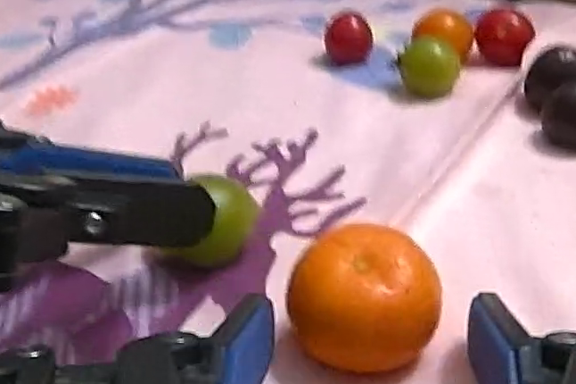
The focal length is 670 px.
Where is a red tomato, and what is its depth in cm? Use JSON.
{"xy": [505, 31], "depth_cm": 30.4}
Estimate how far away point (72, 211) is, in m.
0.14
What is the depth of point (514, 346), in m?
0.10
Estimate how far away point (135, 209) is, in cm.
16.0
